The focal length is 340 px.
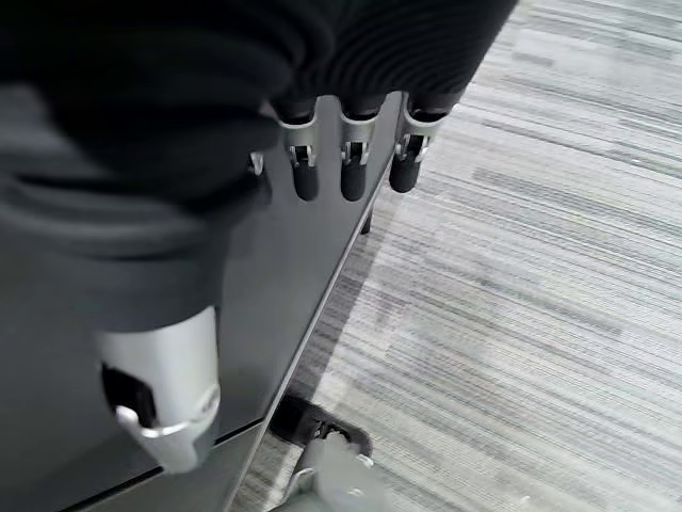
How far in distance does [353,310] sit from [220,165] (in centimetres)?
57.9

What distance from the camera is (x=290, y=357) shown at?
0.362m

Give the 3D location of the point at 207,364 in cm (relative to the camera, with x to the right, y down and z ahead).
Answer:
(-2.9, 2.3, 8.4)

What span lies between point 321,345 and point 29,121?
0.598 metres

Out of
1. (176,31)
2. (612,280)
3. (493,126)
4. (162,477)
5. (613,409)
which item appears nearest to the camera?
(176,31)

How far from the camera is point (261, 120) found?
0.065 meters

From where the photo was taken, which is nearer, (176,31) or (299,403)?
(176,31)

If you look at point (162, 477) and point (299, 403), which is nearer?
point (162, 477)

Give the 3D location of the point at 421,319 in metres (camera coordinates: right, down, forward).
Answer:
(0.173, 0.084, 0.602)

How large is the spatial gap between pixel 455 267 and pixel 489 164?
0.233 metres

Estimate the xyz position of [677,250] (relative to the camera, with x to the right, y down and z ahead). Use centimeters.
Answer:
(60.3, -3.8, 57.0)

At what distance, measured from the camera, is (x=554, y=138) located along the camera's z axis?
26.66 inches

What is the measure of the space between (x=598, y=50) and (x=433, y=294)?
67.2 centimetres

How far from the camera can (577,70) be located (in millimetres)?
719

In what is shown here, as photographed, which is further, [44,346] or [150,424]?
[44,346]

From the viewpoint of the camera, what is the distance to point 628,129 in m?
0.660

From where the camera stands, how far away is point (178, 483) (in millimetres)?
229

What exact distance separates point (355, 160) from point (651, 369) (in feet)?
2.095

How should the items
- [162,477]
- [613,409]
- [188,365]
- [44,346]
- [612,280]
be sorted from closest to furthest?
[188,365] < [44,346] < [162,477] < [613,409] < [612,280]

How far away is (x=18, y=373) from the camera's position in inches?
4.22

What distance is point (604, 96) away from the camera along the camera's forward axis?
69.1cm

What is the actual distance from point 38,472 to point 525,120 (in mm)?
871

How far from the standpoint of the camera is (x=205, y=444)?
106 millimetres
